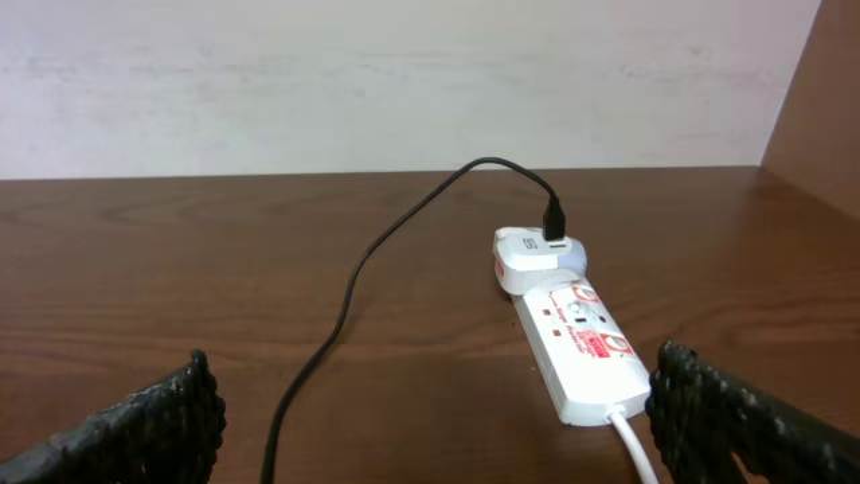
In image terms, is the white adapter at (534, 253) left of the end effector? Yes or no? no
How much do the fingers need to go left or right to get in line with the socket at (582, 346)? right by 10.4 cm
